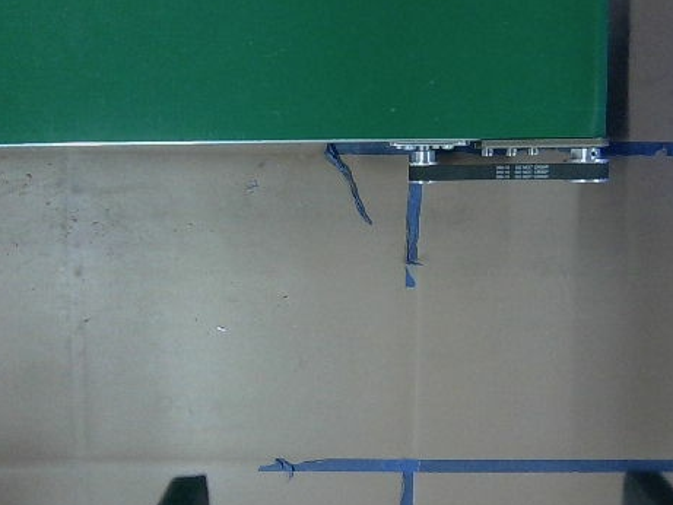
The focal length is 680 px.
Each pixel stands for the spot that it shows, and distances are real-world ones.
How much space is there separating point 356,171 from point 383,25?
0.373ft

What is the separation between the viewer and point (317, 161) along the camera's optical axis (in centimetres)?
49.0

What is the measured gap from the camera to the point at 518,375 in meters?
0.506

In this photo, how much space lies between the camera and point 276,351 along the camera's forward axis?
509 mm

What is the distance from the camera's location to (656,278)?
1.620ft

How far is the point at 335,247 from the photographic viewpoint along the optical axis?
19.61 inches

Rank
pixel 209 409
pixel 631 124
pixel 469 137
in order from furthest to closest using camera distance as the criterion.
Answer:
pixel 209 409, pixel 631 124, pixel 469 137

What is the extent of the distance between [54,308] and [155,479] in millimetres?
150

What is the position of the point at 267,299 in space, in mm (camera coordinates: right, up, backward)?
(-51, -35, -505)

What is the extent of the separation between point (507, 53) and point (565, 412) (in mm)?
271

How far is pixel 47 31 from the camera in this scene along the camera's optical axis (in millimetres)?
416

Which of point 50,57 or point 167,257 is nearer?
point 50,57

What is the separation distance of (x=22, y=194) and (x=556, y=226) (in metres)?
0.389

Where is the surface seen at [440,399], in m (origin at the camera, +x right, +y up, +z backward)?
(0.078, -0.110, -0.510)

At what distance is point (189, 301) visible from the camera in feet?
1.662

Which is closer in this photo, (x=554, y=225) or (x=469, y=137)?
(x=469, y=137)

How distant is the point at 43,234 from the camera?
503mm

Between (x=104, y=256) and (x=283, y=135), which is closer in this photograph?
(x=283, y=135)

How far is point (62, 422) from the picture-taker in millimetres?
522

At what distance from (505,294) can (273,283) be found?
0.563 ft

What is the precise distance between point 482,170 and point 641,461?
0.880 feet

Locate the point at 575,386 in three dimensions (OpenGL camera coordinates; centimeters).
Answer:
(18.0, -10.1, -50.6)

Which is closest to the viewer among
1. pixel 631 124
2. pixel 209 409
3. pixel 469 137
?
pixel 469 137
